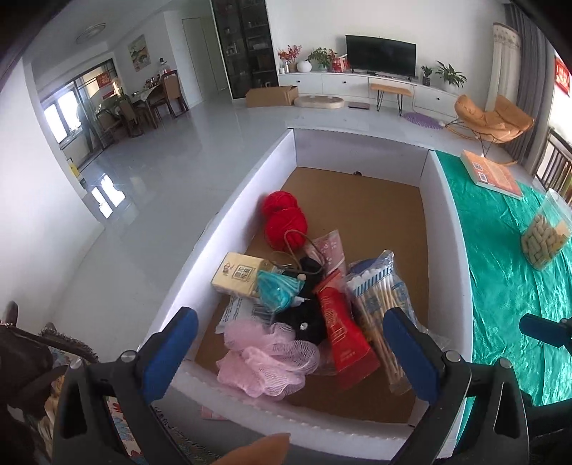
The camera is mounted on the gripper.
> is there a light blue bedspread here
no
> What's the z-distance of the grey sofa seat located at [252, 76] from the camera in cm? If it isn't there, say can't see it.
can't see it
